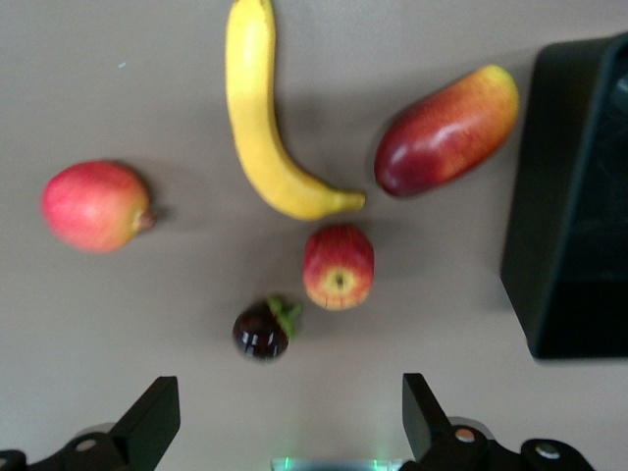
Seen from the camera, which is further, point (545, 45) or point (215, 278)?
point (215, 278)

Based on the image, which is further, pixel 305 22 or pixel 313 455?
pixel 313 455

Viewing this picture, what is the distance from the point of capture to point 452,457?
95mm

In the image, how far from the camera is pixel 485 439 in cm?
10.4

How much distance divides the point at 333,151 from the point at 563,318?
0.260 metres

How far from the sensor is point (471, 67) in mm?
295

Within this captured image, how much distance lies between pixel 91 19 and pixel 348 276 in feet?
0.938

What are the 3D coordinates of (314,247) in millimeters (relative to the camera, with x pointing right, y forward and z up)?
(-2, 336, -7)

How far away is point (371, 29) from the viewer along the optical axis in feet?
0.937

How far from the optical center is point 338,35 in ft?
0.948

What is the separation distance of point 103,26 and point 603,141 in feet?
1.369

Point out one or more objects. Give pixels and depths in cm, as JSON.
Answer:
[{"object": "pinkish-red round fruit", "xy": [95, 205], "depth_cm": 30.3}]

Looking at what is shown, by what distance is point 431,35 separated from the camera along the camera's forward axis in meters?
0.286

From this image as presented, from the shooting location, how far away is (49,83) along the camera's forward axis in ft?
1.035

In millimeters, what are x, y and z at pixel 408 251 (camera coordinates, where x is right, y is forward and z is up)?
(91, 379, -12)

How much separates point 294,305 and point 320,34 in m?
0.264

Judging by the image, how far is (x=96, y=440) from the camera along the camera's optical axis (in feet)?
0.344
